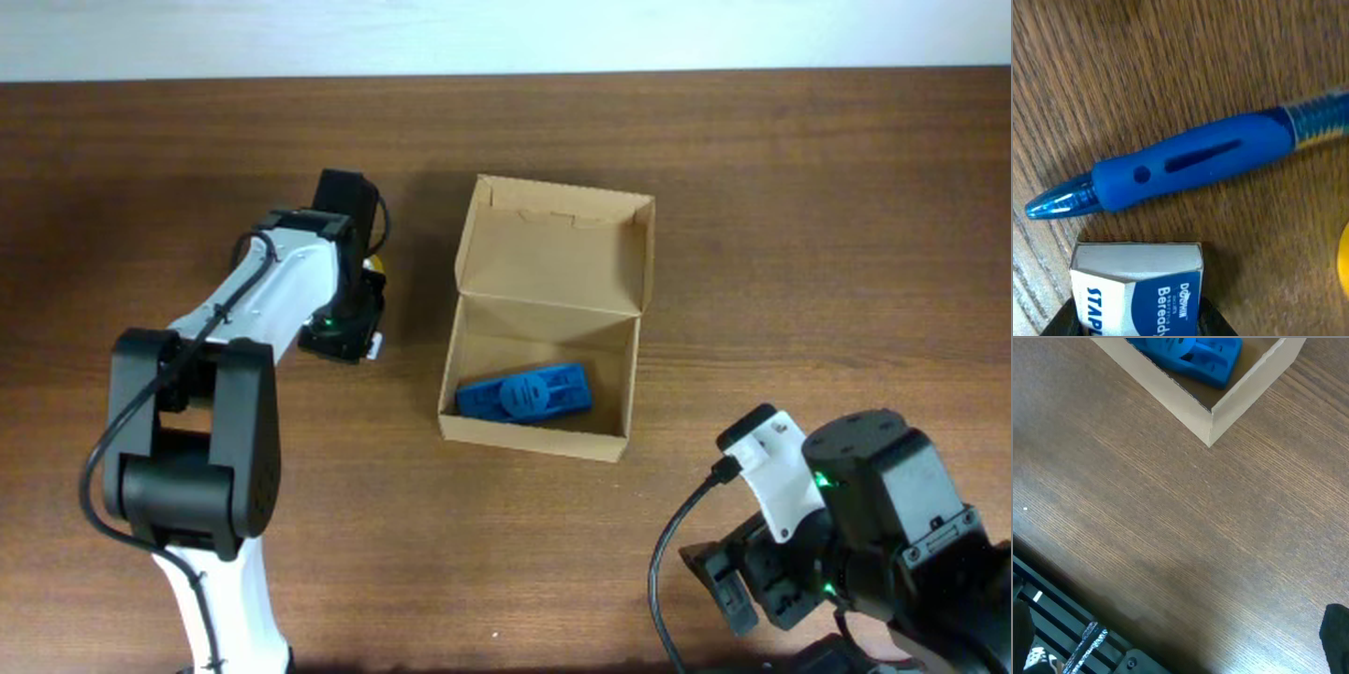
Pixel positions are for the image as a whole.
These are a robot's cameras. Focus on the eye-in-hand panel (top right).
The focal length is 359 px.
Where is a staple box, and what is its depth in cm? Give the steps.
Position in the image: (1136, 304)
Edges: (1076, 314), (1198, 314)
Size in the image = 1198 - 1076 = 122 px
Physical size ~ 2.7 cm
Depth = focal length * physical size / size in the image = 359 * 2.7 / 122 = 7.9 cm
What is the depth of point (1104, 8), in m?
0.07
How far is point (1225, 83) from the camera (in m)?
0.08
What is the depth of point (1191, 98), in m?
0.08
